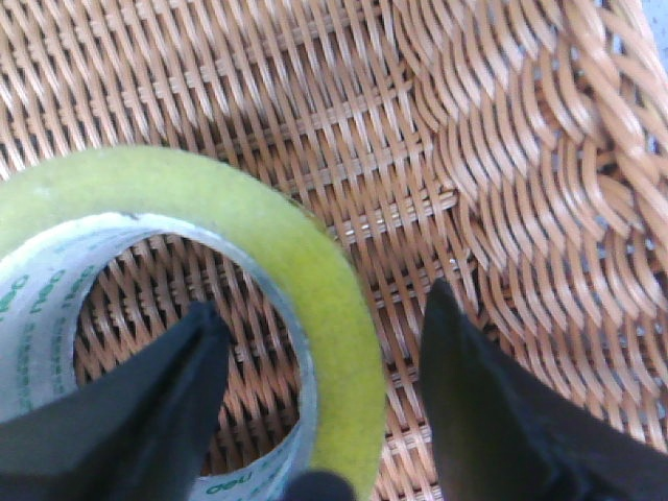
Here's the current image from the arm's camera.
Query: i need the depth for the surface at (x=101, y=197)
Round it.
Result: around 11 centimetres
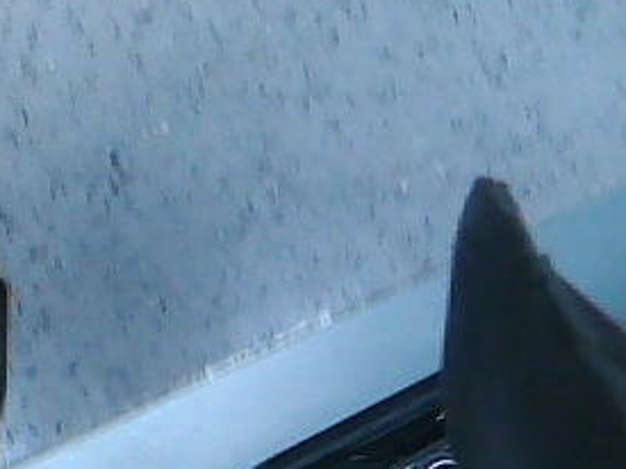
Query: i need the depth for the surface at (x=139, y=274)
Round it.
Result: around 30 centimetres
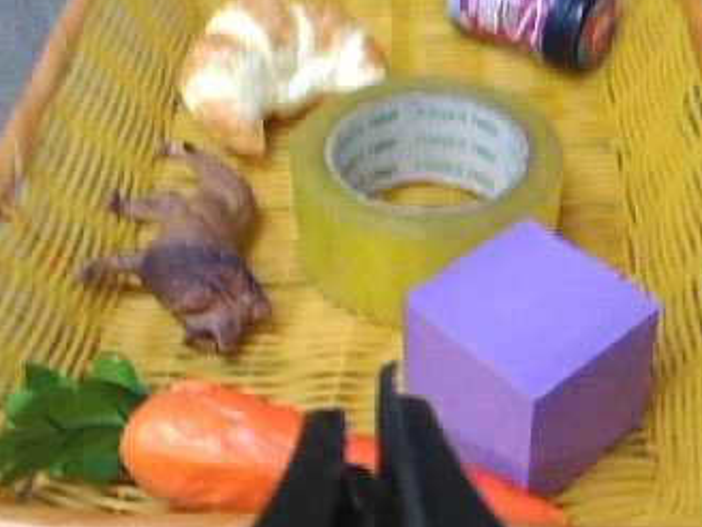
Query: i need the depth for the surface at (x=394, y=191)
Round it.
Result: around 48 centimetres
